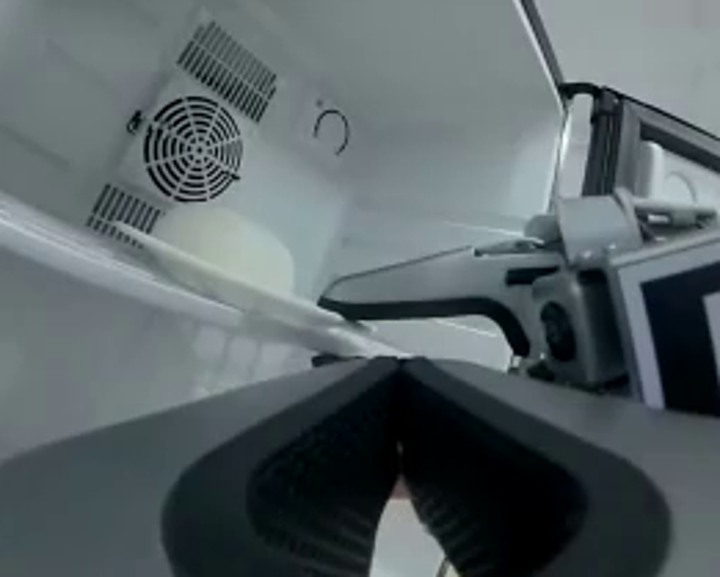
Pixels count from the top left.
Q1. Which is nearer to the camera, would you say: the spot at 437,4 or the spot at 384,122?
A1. the spot at 437,4

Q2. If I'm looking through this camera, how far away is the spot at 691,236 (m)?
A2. 0.079 meters

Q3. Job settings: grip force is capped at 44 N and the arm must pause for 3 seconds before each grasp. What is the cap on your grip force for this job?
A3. My grip force is capped at 44 N.

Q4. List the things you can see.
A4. Gripper fingers, vent grilles, pale walls, a white shelf-like edge, a rounded cream object, a grey jaw-like device, a black and white patterned panel

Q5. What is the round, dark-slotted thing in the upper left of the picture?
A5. It is a round vent grille, like a fan cover, set in a pale wall.

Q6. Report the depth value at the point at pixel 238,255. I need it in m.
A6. 0.224 meters

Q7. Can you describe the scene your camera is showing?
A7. I'm looking into a pale, box-like interior that resembles a fridge, with slotted vents on one wall and a rounded cream-coloured object near a white shelf-like edge. My dark gripper fingers fill the bottom of the view. Another grey, jaw-like device reaches in from the right, next to a panel with a black and white pattern.

